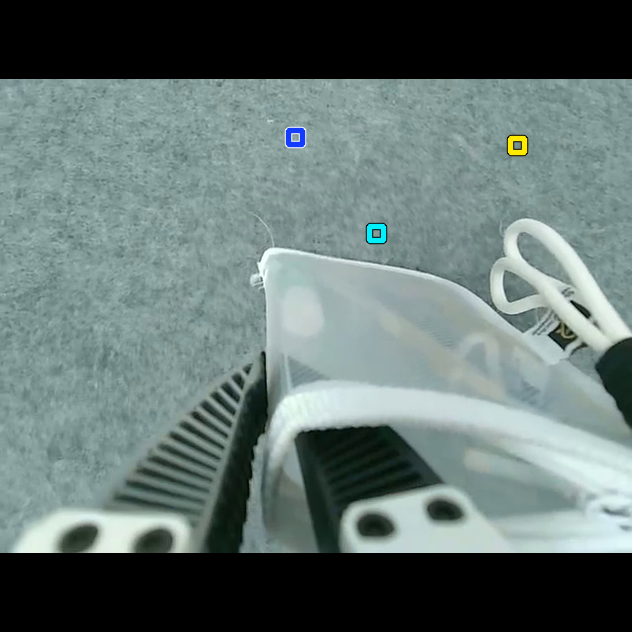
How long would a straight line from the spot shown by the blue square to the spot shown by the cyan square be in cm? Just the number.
11.0

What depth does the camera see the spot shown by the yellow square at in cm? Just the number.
39.9

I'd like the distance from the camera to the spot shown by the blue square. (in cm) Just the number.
37.6

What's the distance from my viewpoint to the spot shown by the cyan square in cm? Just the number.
35.2

